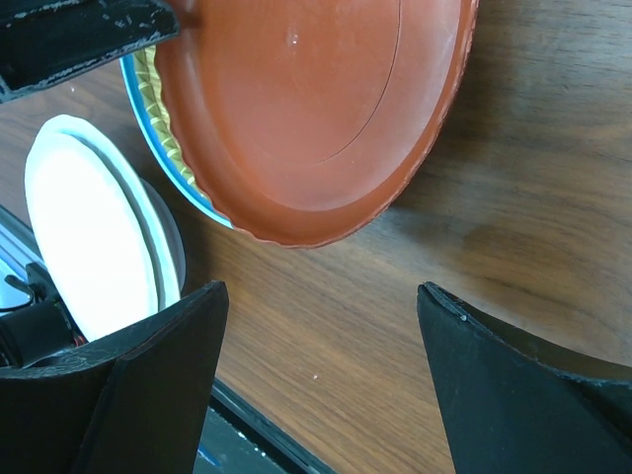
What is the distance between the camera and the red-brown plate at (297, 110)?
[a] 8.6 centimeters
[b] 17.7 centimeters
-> b
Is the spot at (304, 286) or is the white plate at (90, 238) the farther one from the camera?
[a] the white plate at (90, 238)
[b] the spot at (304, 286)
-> a
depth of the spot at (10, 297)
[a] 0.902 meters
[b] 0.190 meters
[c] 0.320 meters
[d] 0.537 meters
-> d
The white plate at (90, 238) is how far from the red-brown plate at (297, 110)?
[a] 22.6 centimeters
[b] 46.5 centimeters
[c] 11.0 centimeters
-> a
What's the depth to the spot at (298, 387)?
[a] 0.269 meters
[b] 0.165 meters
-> a
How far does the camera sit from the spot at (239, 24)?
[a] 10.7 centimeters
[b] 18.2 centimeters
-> b
